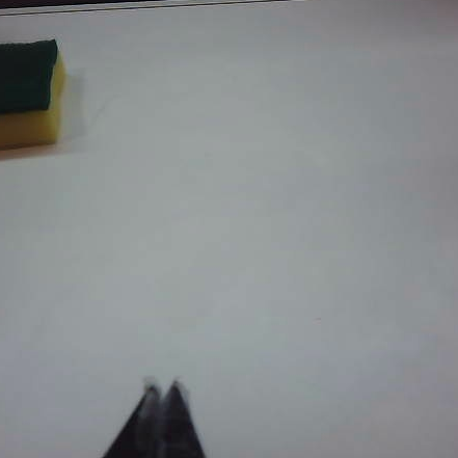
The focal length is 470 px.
the sponge at (1,96) forward distance from tips along the gripper's pointing direction: 246 mm
the sponge at (1,96) sideways correction: left: 137 mm
